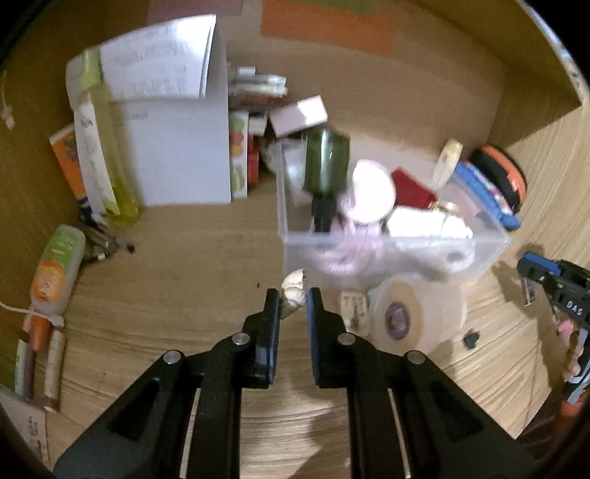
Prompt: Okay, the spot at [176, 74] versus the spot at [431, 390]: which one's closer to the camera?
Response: The spot at [431, 390].

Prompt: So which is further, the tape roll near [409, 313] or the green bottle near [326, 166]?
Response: The green bottle.

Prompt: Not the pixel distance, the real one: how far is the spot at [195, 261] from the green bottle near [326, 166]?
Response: 15.0 cm.

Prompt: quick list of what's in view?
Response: clear plastic bin, bottles, tape roll, papers, black gripper

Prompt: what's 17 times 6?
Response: 17 times 6 is 102.

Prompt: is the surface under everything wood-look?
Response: Yes, it has a light wood grain.

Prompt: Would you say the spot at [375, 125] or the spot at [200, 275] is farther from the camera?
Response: The spot at [375, 125].

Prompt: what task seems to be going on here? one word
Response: grasping

